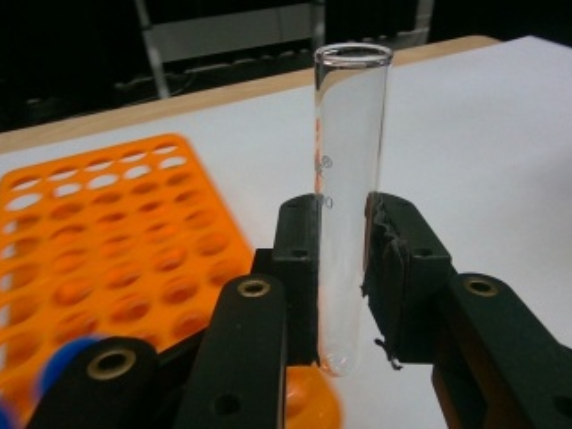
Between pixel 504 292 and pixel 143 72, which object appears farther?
pixel 143 72

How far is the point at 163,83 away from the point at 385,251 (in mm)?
1751

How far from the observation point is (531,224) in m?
0.274

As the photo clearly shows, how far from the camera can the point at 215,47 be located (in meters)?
1.718

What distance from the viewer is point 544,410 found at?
0.044m

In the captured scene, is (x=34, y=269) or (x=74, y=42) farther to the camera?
(x=74, y=42)

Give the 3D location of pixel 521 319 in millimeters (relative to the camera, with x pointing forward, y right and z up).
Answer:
(60, 38, -17)

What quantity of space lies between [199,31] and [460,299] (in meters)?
1.809

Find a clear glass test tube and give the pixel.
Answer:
(351, 134)

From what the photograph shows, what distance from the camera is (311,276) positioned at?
0.253 ft

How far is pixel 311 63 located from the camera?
7.094ft

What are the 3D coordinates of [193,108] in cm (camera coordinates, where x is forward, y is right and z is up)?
(48.1, -11.2, 13.0)

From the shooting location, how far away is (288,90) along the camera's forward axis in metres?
0.514

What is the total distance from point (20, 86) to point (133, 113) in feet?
5.582

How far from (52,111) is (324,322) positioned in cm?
206.5

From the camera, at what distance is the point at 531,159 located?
1.108 ft

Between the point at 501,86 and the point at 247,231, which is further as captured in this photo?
the point at 501,86

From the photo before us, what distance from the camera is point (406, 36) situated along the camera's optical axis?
252.4 cm
